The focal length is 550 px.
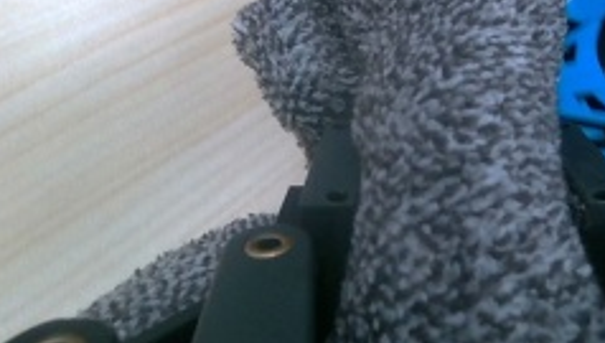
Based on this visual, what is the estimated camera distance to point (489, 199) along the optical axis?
0.06 meters

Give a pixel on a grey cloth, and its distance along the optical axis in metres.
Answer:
[453,133], 0.068 metres

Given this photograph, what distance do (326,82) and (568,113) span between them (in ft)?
0.18

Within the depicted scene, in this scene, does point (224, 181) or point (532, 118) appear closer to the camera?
point (532, 118)

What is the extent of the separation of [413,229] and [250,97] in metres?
0.14

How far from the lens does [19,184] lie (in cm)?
17.7

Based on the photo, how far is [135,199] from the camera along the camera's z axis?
0.586 ft

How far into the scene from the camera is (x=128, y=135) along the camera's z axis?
189mm

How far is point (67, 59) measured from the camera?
0.20 m

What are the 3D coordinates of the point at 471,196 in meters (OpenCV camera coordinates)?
(0.020, 0.003, 0.063)

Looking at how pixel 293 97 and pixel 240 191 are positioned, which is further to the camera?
pixel 240 191

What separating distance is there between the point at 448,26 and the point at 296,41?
0.04 m

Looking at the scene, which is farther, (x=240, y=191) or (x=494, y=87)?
(x=240, y=191)

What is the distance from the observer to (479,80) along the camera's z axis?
0.231 ft

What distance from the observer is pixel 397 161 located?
7.2 centimetres

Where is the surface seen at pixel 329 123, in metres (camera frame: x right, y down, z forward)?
(0.005, -0.009, 0.108)

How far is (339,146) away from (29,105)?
13.4 centimetres

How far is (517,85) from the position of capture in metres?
0.07
